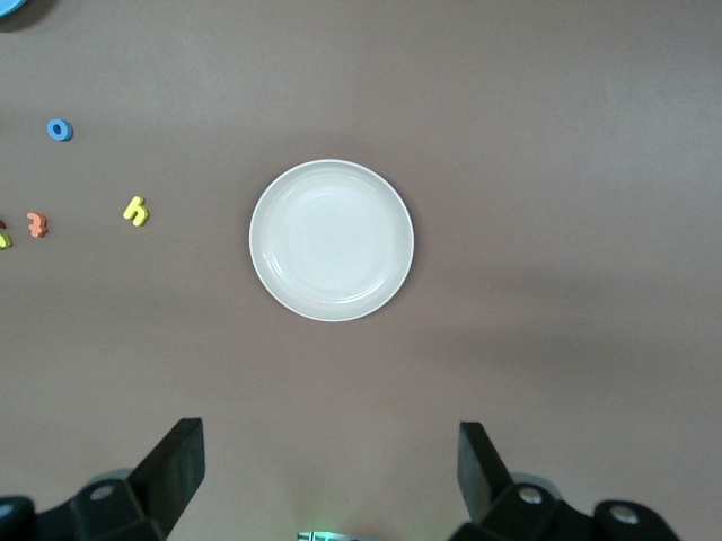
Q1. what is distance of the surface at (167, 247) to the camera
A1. 56.3 centimetres

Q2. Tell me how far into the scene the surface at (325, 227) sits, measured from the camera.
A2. 54.3 centimetres

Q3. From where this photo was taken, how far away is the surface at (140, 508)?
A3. 10.6 centimetres

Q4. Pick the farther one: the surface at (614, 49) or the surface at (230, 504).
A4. the surface at (230, 504)

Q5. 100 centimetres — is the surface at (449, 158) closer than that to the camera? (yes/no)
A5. yes

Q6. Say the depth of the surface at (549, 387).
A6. 58.7 centimetres

